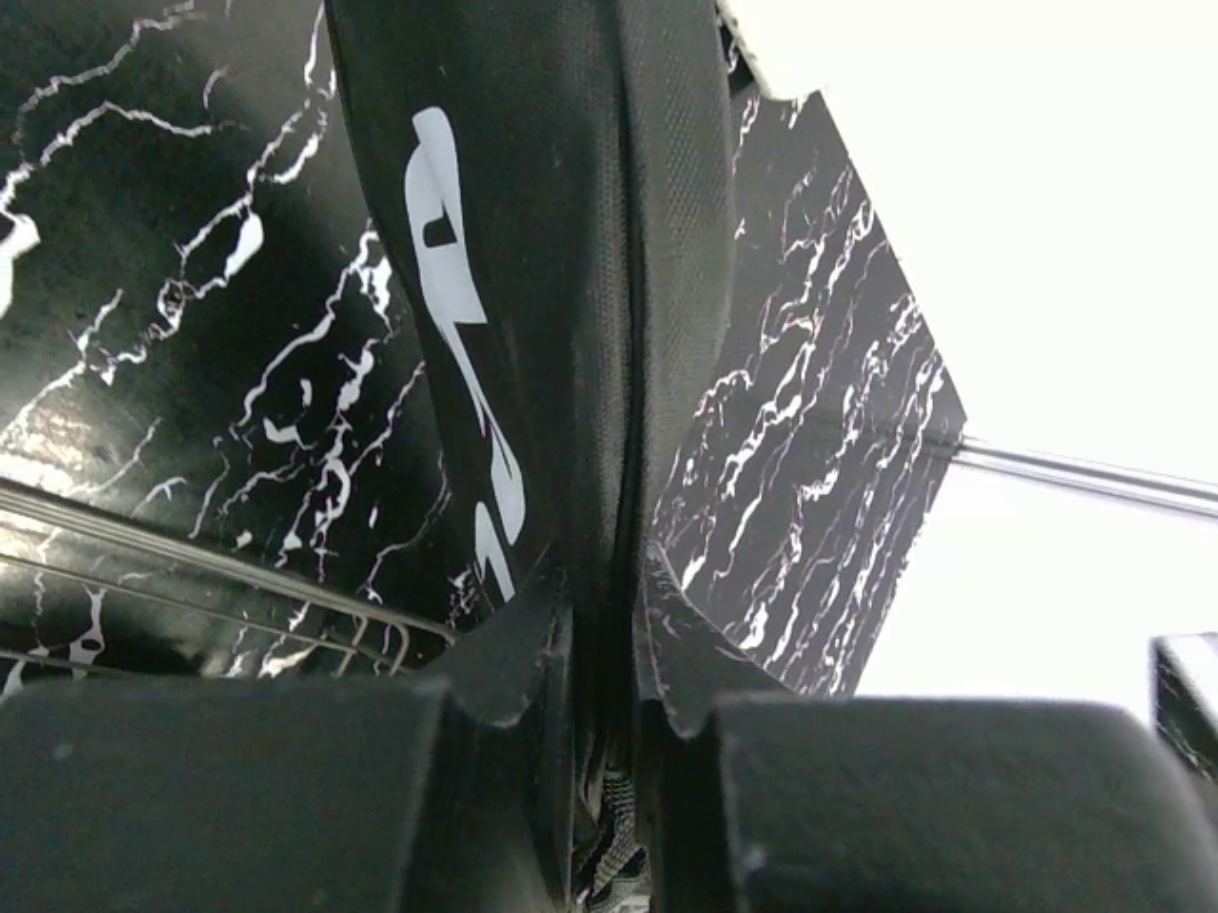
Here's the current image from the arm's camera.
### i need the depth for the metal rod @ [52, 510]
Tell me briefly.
Approximately 26.4 cm.

